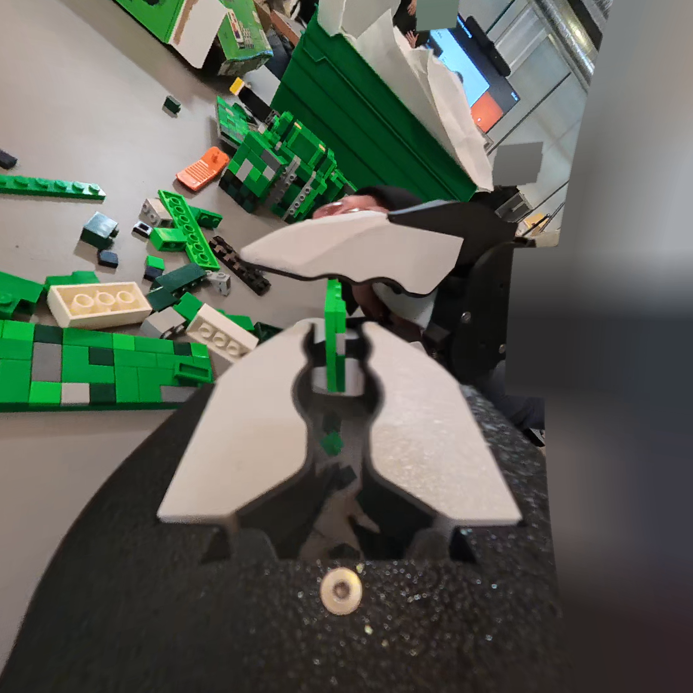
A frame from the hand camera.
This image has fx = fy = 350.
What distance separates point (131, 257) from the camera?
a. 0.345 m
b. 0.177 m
b
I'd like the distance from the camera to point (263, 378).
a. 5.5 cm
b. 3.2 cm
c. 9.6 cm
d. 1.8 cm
c
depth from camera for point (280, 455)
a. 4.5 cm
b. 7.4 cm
b
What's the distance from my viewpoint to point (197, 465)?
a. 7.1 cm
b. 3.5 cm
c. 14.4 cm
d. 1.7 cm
a
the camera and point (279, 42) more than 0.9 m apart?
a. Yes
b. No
a
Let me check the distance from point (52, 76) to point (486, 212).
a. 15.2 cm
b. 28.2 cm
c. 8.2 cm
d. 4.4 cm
b
